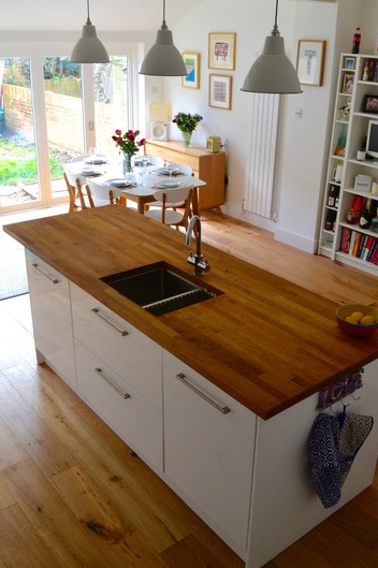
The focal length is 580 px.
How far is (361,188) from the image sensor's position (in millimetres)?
5346

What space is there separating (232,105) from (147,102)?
142 cm

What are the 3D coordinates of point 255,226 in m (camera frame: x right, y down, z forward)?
(0.78, -0.68, 6.74)

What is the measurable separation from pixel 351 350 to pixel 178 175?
4.00m

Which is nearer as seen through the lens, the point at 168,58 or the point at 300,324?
the point at 300,324

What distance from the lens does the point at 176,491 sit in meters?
2.83

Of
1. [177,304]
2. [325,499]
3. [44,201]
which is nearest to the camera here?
[325,499]

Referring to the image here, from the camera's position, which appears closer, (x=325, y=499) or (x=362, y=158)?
(x=325, y=499)

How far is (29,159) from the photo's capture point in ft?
22.8

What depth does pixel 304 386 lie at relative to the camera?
2119 mm

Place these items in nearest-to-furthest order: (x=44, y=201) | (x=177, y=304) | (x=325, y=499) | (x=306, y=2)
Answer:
1. (x=325, y=499)
2. (x=177, y=304)
3. (x=306, y=2)
4. (x=44, y=201)

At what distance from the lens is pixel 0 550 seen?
257 cm

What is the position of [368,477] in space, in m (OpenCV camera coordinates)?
(0.90, 0.96, 2.89)

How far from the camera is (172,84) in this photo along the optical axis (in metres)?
7.36

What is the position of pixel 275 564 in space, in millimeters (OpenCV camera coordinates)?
(372, 1203, 2509)

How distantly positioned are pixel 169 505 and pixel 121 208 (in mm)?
2084

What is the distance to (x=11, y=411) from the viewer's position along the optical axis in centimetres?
346

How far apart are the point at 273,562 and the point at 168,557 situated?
455 mm

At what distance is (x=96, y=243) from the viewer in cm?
343

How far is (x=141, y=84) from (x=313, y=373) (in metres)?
6.04

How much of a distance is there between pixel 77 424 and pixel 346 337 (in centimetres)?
169

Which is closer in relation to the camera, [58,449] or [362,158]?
[58,449]

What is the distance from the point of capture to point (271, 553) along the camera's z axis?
249 cm
